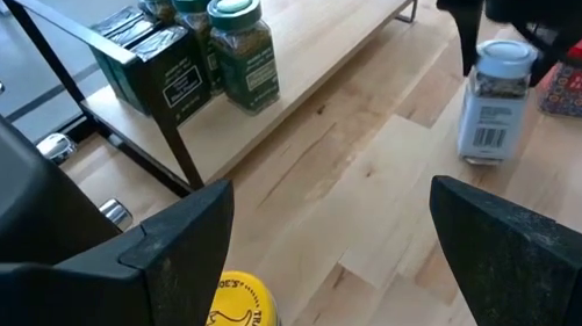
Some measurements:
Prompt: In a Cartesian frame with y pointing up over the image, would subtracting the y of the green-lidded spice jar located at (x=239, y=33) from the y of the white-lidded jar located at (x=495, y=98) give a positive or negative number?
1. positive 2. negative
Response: 2. negative

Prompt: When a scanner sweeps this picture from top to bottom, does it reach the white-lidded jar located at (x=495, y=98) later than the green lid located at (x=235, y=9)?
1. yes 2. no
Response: 1. yes

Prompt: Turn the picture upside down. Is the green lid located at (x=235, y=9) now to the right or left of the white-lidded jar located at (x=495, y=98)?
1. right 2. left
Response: 1. right

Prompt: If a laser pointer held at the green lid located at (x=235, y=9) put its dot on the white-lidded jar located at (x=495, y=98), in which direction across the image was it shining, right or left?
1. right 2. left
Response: 1. right

